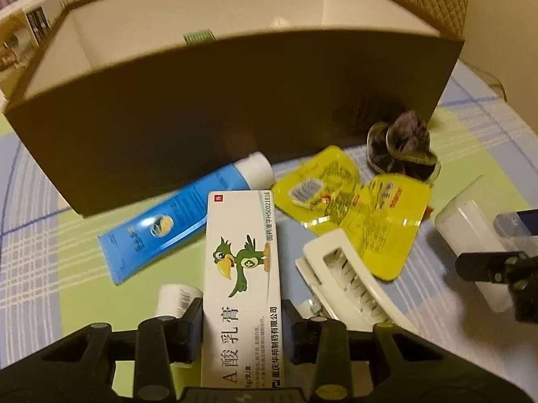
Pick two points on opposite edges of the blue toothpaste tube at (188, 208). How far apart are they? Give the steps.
True size ~ 14.1 cm
Edges: (106, 262), (266, 159)
Size in the image = sqrt((266 - 106)**2 + (262 - 159)**2) = 190 px
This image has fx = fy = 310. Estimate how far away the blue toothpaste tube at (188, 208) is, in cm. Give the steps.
Distance = focal length * true size / size in the image = 310 * 14.1 / 190 = 23.0 cm
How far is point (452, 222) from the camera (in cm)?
16.7
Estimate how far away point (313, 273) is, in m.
0.176
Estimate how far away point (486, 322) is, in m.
0.170
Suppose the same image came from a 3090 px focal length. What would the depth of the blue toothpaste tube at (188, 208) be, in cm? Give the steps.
Distance = focal length * true size / size in the image = 3090 * 14.1 / 190 = 229.3 cm
